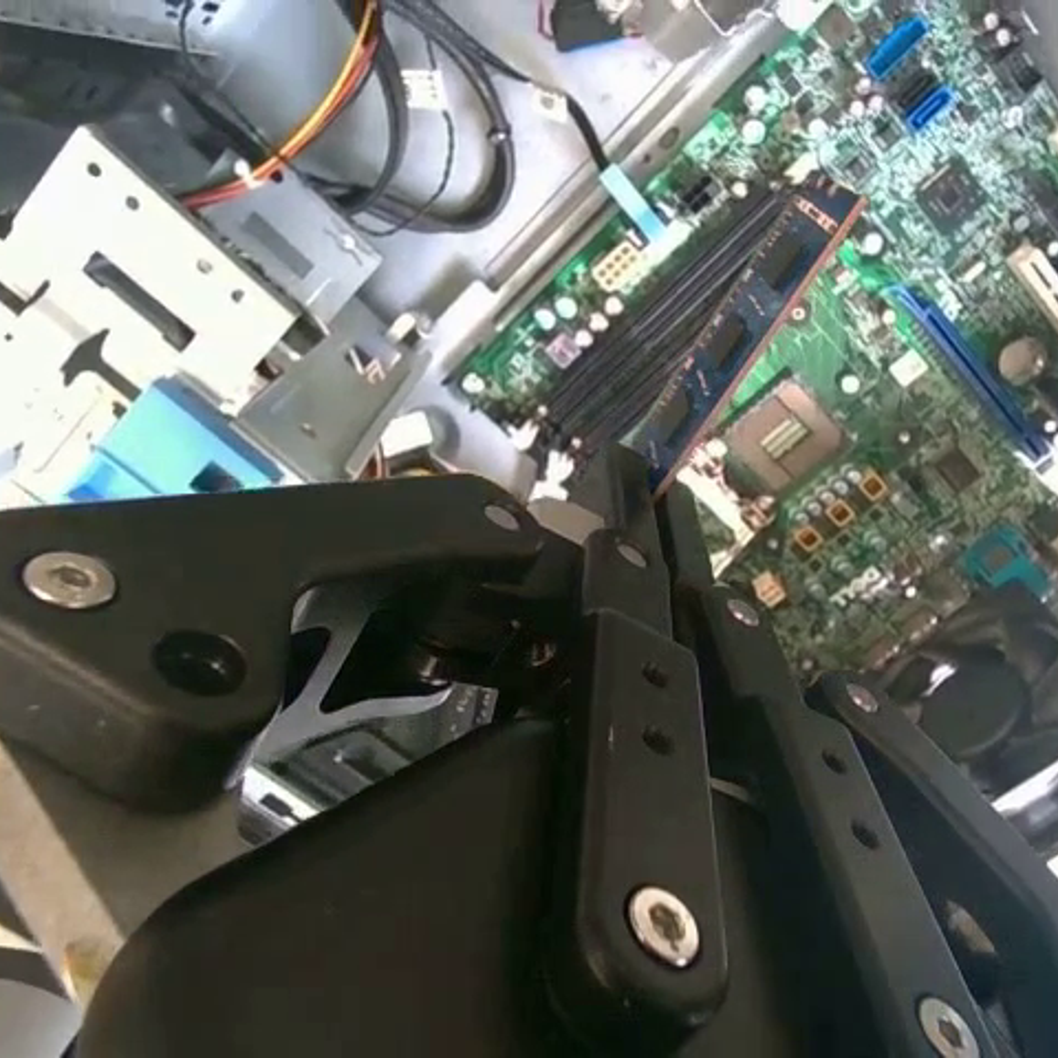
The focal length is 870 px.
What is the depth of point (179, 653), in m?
0.07
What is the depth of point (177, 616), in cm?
7.2
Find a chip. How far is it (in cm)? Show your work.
Pixel: (951, 197)
Edge pixels: (935, 176), (969, 220)
Span in pixels = sqrt((969 - 935)^2 + (220 - 176)^2) = 56 px
Physical span ≈ 2.2 cm
Depth = focal length * physical span / span in pixels = 870 * 2.2 / 56 = 34.2 cm
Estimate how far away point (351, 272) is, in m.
0.31
